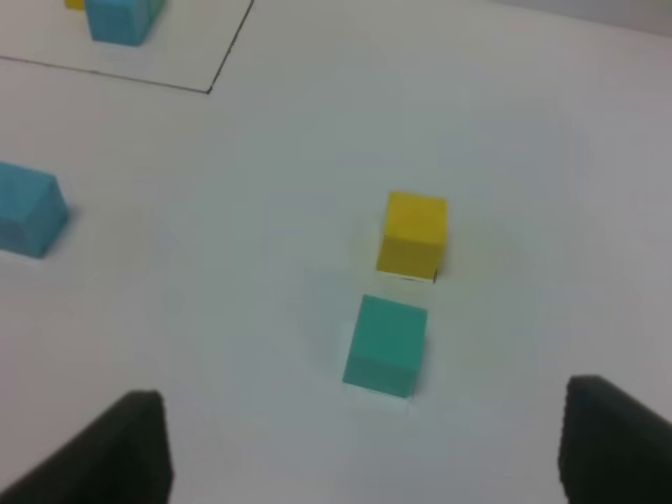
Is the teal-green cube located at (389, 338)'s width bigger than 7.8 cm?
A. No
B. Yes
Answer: A
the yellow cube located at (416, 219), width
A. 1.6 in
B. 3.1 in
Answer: A
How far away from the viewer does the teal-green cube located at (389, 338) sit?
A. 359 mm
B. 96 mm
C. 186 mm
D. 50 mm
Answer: A
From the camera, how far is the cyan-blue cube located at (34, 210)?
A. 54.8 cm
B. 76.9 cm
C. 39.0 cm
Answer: C
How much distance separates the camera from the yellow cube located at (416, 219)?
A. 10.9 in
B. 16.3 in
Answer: B
